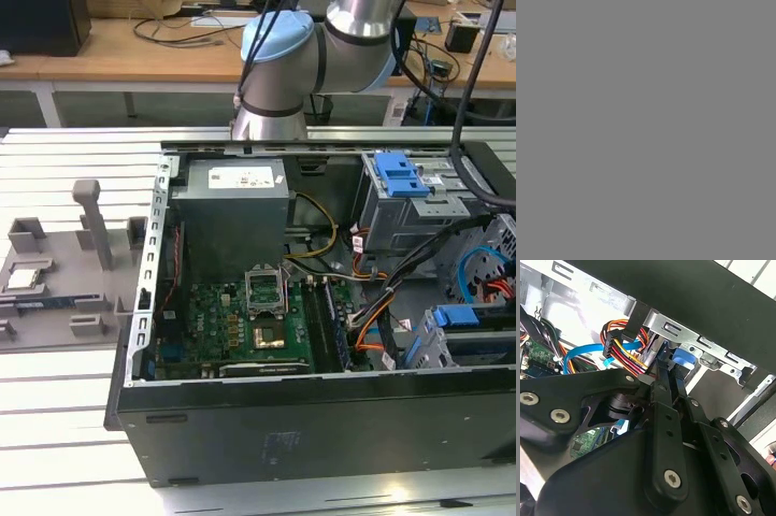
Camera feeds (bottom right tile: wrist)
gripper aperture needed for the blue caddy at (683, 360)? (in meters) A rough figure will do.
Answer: 0.01 m
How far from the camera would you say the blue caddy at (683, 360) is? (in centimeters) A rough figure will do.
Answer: 15 cm
